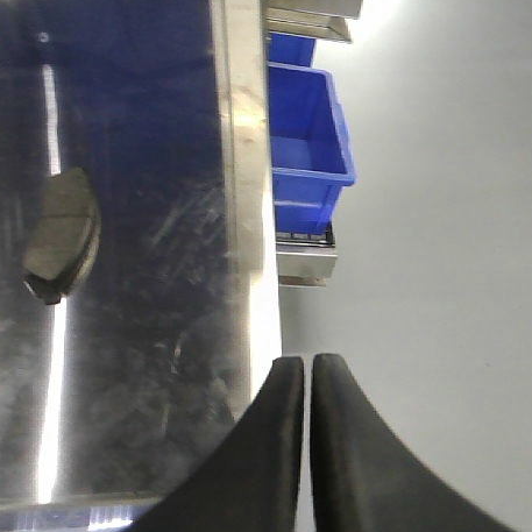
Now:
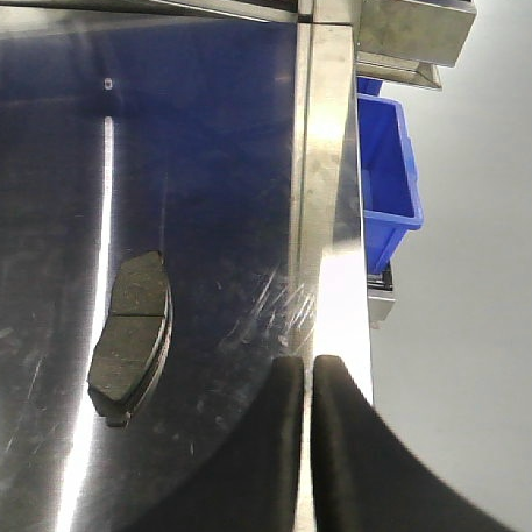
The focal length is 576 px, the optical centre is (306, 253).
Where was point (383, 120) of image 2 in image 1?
[315, 89]
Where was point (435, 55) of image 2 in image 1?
[341, 7]
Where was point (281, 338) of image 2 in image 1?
[196, 230]
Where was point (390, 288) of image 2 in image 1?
[332, 246]
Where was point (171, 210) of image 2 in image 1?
[95, 137]
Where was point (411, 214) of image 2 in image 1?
[344, 172]
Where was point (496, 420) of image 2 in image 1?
[439, 362]
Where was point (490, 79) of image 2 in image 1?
[420, 53]
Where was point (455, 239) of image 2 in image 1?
[394, 202]
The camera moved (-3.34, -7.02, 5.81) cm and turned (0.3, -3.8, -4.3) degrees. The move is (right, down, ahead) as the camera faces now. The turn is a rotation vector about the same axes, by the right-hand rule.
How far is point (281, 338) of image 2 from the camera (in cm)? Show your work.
Match in image 1: (196, 230)
Lens distortion: small
Without the rotation = (196, 230) rotated by (-0.3, 3.8, 4.3) degrees = (237, 227)
Shift in y = 227 - 338 = -111 px
Pixels from centre = 227 - 253 = -26 px
Depth = (focal length × move down - pixels from centre × move ahead) / shift = (576 × (-7.02) - (-26) × 5.81) / (-111) = (-4043.52 - (-151.06)) / (-111) = -3892.46 / (-111) = 35.1 cm
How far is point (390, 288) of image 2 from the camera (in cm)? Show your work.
Match in image 1: (332, 246)
Lens distortion: small
Without the rotation = (332, 246) rotated by (-0.3, 3.8, 4.3) degrees = (371, 252)
Shift in y = 252 - 288 = -36 px
Pixels from centre = 252 - 253 = -1 px
Depth = (focal length × move down - pixels from centre × move ahead) / shift = (576 × (-7.02) - (-1) × 5.81) / (-36) = (-4043.52 - (-5.81)) / (-36) = -4037.71 / (-36) = 112.2 cm
